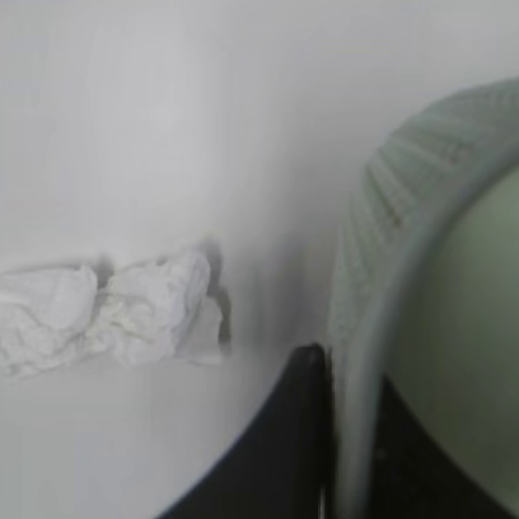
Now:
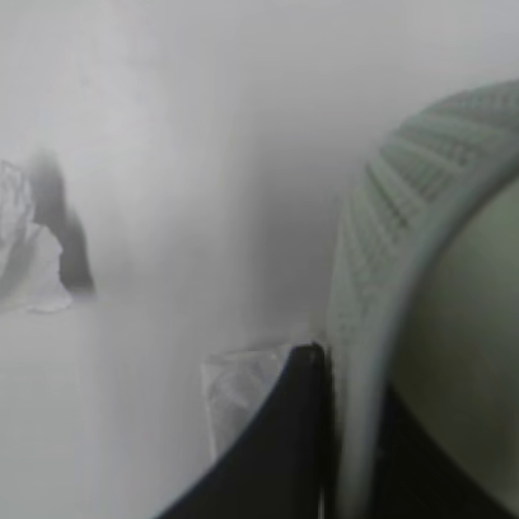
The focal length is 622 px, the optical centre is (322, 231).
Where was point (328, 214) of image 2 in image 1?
hidden
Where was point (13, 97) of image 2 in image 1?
[196, 189]
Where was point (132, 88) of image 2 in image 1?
[287, 192]
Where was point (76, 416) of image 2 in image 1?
[200, 447]
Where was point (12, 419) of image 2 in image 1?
[149, 442]
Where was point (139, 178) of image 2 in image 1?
[280, 263]
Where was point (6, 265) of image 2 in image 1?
[186, 328]
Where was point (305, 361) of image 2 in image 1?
on the gripper
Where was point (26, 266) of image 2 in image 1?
[195, 328]
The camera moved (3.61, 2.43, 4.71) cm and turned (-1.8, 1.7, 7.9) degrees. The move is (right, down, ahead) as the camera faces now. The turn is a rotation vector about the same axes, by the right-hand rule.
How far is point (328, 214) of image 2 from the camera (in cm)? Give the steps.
In image 1: hidden, so can't triangulate
Depth by eye ≈ 21.2 cm
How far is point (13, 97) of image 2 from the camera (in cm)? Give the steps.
In image 1: (196, 189)
Lens distortion: small
Without the rotation = (196, 189) rotated by (1.8, -1.7, -7.9) degrees = (170, 188)
Parallax in x = 170 - 13 = 157 px
Pixels from centre = 170 - 322 = -152 px
Depth = (focal length × move right - pixels from centre × move ahead) / parallax = (622 × 3.61 - (-152) × 4.71) / 157 = (2245.42 - (-715.92)) / 157 = 2961.34 / 157 = 18.9 cm
